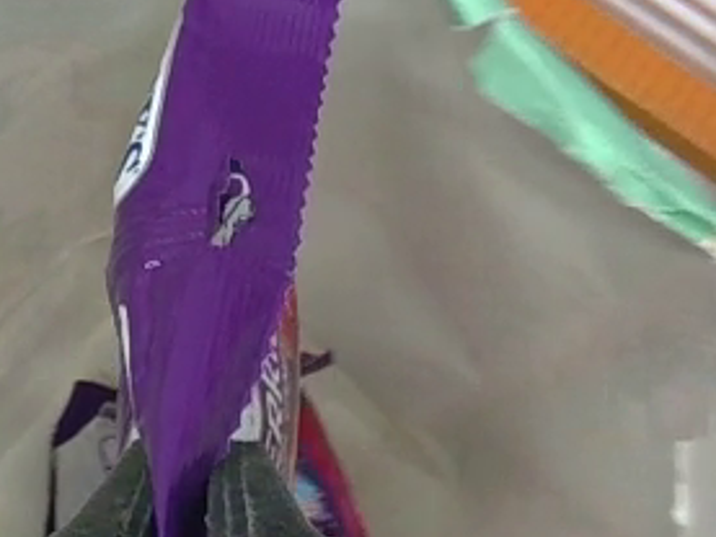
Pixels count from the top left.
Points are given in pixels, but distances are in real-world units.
Between the point at (x=120, y=517) and the point at (x=205, y=205), what's the distance?
Roughly 47 mm
How far from the camera would you say the point at (x=205, y=205) is?
Roughly 136 mm
Say whether the point at (x=383, y=339) is located less than 450 mm from the camera that shot this. Yes or no?
Yes
Estimate how far the point at (x=383, y=339) lies from the point at (x=285, y=295) in the physical scene.
Roughly 186 mm
I need the actual distance from the point at (x=179, y=81) to the point at (x=192, y=81), not the on-screen one.
Roughly 2 mm
